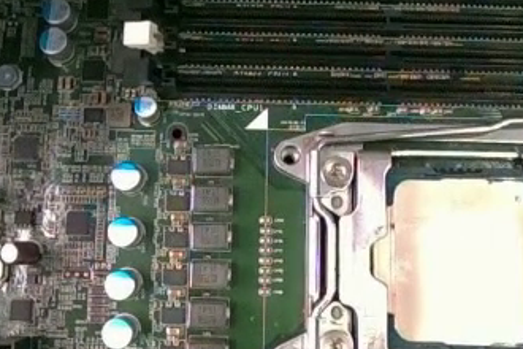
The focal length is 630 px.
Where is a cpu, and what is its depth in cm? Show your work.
Position in the image: (463, 248)
Edge pixels: (458, 178), (458, 345)
Span in pixels = 345 - 178 = 167 px
Actual span ≈ 4.4 cm
Depth = focal length × actual span / span in pixels = 630 × 4.4 / 167 = 16.6 cm
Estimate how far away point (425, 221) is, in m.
0.170
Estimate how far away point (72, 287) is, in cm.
17.5
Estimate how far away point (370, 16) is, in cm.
18.5
